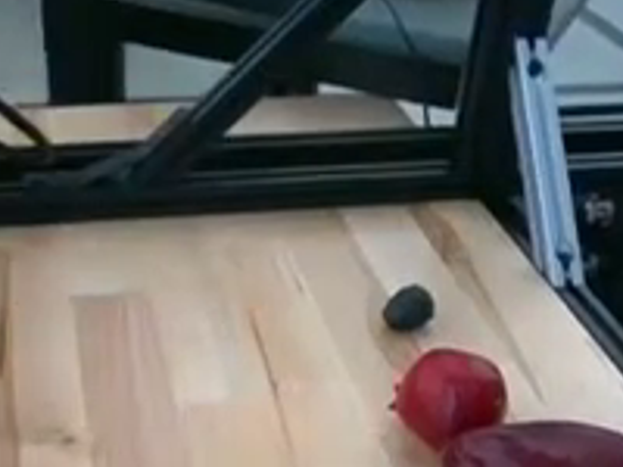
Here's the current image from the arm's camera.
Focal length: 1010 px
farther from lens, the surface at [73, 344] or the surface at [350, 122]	the surface at [350, 122]
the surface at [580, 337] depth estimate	56.2 cm
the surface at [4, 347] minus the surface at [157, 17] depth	-33.8 cm
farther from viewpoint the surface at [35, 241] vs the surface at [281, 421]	the surface at [35, 241]
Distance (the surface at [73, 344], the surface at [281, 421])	12.1 cm
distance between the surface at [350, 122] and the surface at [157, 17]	19.3 cm
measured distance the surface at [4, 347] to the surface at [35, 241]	10.8 cm
